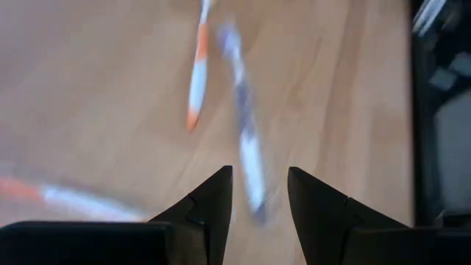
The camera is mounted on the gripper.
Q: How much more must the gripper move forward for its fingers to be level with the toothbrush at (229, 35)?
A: 7.2 inches
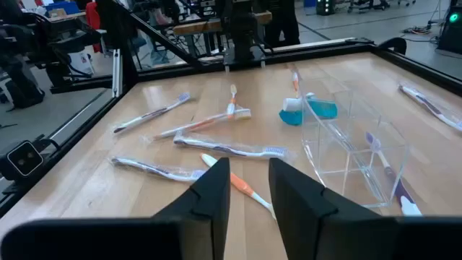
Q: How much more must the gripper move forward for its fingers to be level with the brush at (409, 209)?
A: 3.7 inches
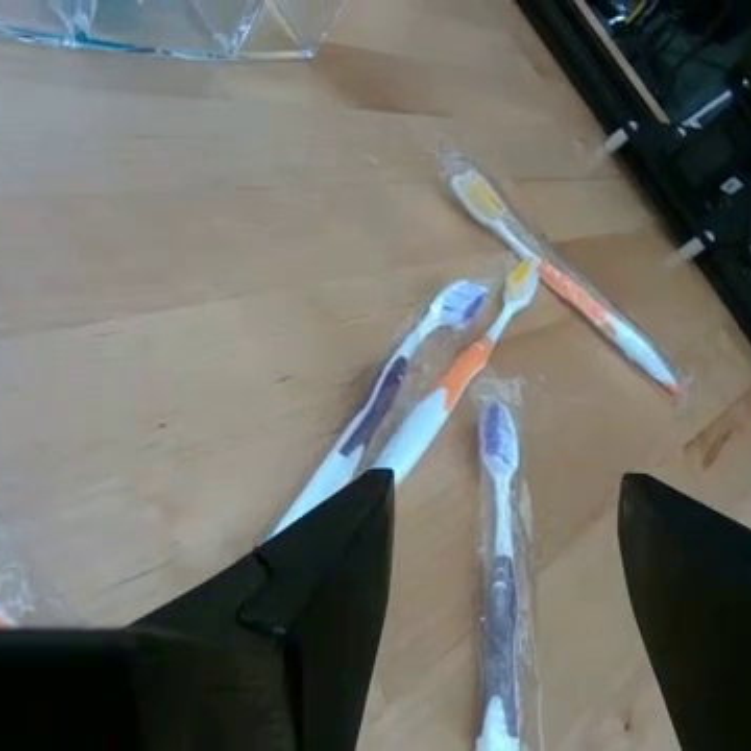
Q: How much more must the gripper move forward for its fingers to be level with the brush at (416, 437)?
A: 5.3 inches
